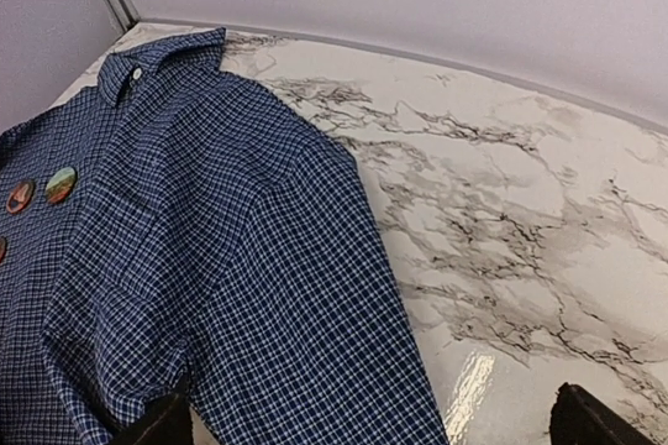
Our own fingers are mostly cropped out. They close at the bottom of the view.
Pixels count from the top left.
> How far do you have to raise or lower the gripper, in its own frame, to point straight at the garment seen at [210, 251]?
The up/down offset of the garment seen at [210, 251] from the tool axis, in the end effector's frame, is 2.5 in down.
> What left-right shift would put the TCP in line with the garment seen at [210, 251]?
I need to move sideways to line up with the garment, and the move is 4.3 in left.
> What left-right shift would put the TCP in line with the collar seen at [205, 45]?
I need to move sideways to line up with the collar, and the move is 6.8 in left.
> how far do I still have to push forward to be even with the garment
The remaining forward travel before the fingers are even with the garment is 7.2 in.
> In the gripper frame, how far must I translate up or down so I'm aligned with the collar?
The up/down offset of the collar from the tool axis, in the end effector's frame, is 2.5 in up.
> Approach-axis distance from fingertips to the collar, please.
The remaining forward travel before the fingers are even with the collar is 15.3 in.
